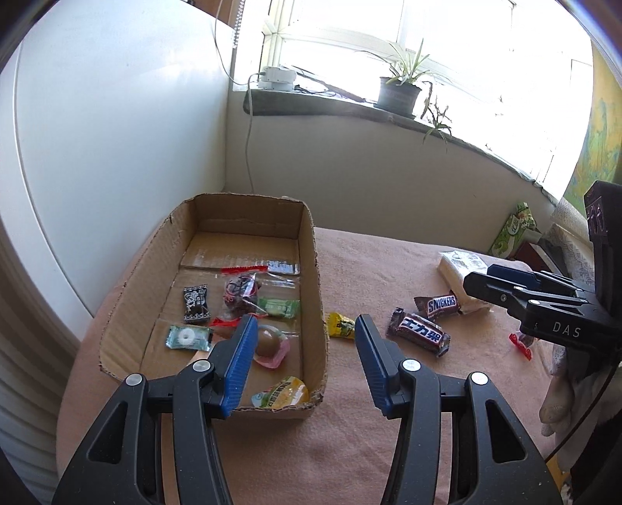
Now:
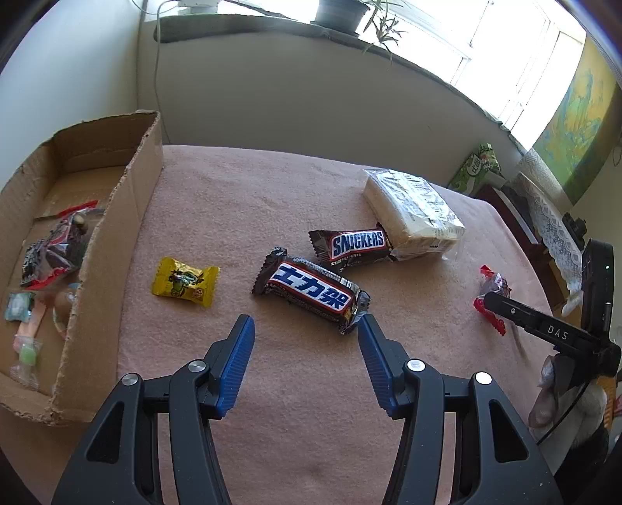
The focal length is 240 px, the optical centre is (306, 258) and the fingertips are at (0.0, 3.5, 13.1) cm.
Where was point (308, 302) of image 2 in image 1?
[421, 339]
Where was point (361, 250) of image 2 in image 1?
[444, 308]
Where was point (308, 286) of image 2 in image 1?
[420, 329]
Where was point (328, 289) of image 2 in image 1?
[430, 331]
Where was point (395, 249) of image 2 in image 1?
[462, 307]
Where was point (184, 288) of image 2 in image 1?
[350, 331]
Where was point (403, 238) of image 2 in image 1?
[466, 299]
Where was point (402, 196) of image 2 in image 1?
[464, 270]
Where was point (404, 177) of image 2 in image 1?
[464, 256]
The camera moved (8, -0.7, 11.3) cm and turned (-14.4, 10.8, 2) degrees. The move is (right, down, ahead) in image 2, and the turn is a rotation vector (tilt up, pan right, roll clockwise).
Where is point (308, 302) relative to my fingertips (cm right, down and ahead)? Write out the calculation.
Match in image 1: (421, 339)
Lens distortion: too large to triangulate
Estimated depth ≈ 15.4 cm
Right of the camera = (x − centre x) × depth / focal length = (308 − 306) × 15.4 / 240 = 0.1 cm
Down from the camera = (y − centre y) × depth / focal length = (302 − 258) × 15.4 / 240 = 2.8 cm
From the fingertips = (right, down, depth) − fingertips = (0.1, 2.8, 15.4) − (0.0, 3.5, 13.1) = (0.1, -0.7, 2.3) cm
Between the fingers? no
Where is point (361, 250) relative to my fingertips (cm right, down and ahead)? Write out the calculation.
Match in image 1: (444, 308)
Lens distortion: too large to triangulate
Estimated depth ≈ 18.8 cm
Right of the camera = (x − centre x) × depth / focal length = (361 − 306) × 18.8 / 240 = 4.3 cm
Down from the camera = (y − centre y) × depth / focal length = (250 − 258) × 18.8 / 240 = -0.6 cm
From the fingertips = (right, down, depth) − fingertips = (4.3, -0.6, 18.8) − (0.0, 3.5, 13.1) = (4.3, -4.1, 5.7) cm
Between the fingers? no
